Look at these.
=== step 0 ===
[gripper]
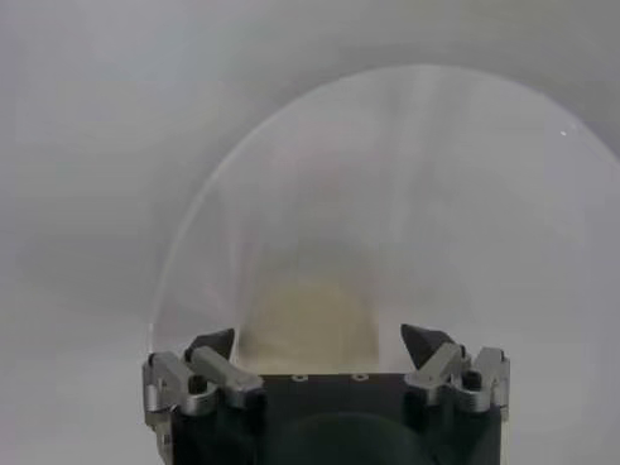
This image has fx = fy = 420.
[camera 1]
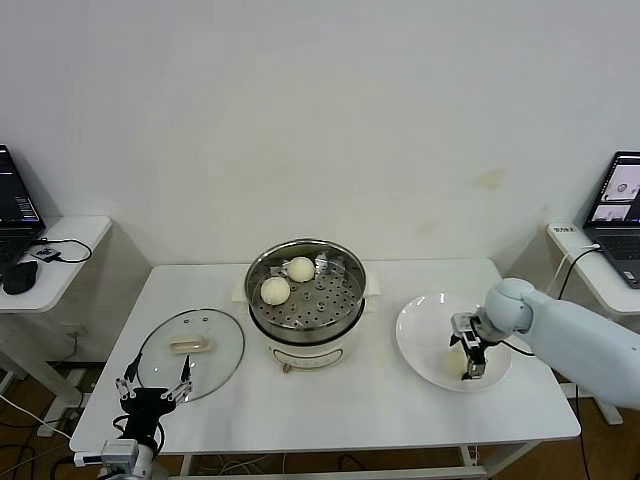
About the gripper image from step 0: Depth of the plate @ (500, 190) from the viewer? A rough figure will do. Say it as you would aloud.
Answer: Twenty-six centimetres.
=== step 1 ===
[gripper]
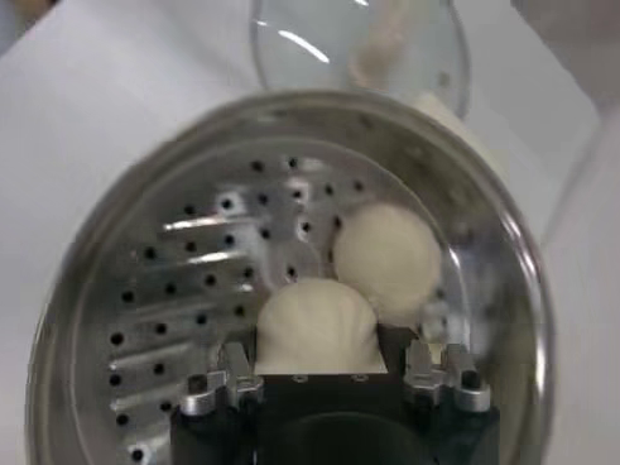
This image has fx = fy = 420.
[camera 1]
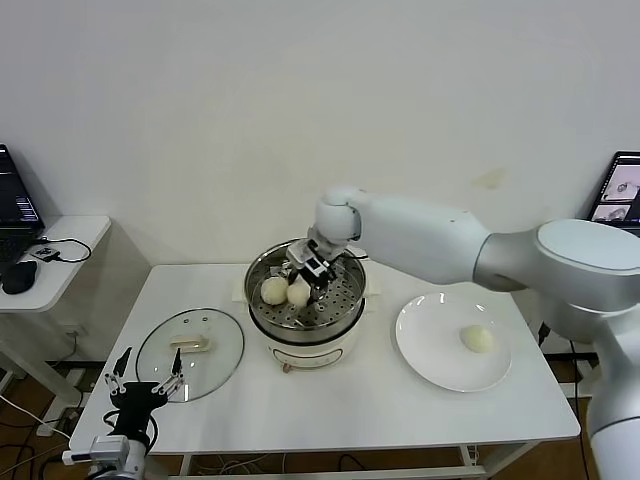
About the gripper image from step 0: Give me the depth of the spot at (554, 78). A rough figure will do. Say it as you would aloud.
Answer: Twenty-seven centimetres.
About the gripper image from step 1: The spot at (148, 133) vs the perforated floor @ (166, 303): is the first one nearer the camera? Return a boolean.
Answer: False
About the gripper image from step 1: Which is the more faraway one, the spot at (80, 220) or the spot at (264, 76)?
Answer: The spot at (264, 76).
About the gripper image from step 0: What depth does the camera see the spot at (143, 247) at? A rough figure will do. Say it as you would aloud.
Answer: Twenty-three centimetres.
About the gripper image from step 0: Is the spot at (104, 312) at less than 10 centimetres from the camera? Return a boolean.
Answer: False
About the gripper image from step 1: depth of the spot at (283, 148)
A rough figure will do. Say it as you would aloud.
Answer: Twenty-nine centimetres.
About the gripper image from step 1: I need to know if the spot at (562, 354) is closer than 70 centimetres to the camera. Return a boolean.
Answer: True
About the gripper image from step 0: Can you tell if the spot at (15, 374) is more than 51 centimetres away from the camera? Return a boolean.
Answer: False
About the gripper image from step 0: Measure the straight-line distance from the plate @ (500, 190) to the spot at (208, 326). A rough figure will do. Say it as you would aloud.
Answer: Nineteen centimetres.
